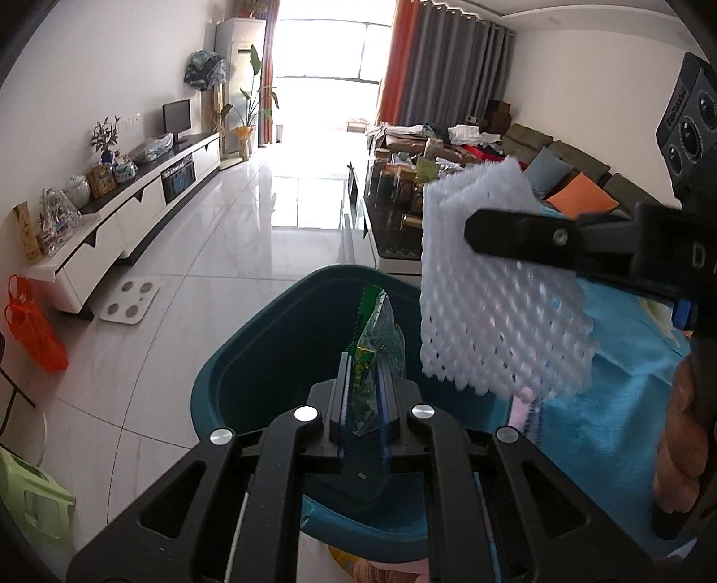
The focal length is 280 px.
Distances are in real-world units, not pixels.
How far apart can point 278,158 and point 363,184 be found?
186.8 centimetres

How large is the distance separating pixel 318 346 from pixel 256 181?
224.3cm

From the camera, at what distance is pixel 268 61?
218.9 cm

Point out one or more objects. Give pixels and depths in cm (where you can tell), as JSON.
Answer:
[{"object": "orange bag", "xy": [34, 328]}, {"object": "open teal trash bin", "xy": [251, 359], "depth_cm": 19.0}, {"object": "foam net", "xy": [493, 310]}, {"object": "white scale", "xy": [130, 300], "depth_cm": 92.7}, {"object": "white TV cabinet", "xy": [135, 211], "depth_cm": 106.0}, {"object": "green stool", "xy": [32, 507]}]

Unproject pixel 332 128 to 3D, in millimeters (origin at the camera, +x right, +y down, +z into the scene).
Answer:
(-406, -2200, 3327)

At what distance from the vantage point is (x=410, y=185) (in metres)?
0.953

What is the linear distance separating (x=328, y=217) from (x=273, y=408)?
1602mm

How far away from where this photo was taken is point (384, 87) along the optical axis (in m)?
2.598

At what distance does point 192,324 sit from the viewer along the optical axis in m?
0.932

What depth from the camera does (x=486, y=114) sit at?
2.708m

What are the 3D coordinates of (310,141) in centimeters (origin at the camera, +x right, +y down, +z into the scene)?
(-68.9, -197.9, 327.3)

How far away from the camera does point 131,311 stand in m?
0.885

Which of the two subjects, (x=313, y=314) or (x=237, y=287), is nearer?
(x=313, y=314)

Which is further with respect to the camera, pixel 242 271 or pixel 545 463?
pixel 242 271

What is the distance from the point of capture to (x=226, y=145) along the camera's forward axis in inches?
90.52

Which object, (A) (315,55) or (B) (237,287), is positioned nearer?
(B) (237,287)

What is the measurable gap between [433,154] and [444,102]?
198.9 centimetres

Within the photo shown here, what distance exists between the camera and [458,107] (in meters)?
2.762
